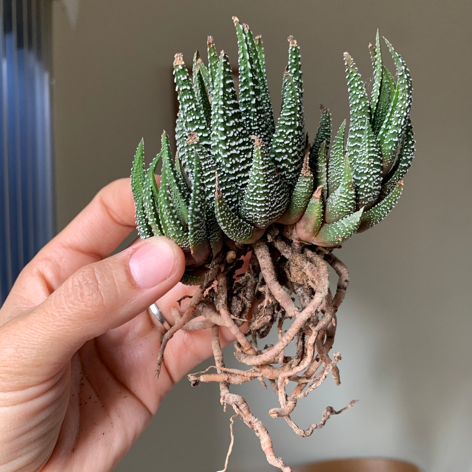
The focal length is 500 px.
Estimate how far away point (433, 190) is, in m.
0.257
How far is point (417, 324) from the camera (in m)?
0.263
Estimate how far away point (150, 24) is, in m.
0.259
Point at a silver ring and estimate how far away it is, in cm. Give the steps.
Pixel: (159, 316)
Endpoints: (151, 305), (168, 330)
Apparent size = √((168 − 151)² + (330 − 305)²) = 30 px
Actual size ≈ 1.1 cm
Distance from the camera = focal length × actual size / apparent size = 500 × 1.1 / 30 = 18.3 cm
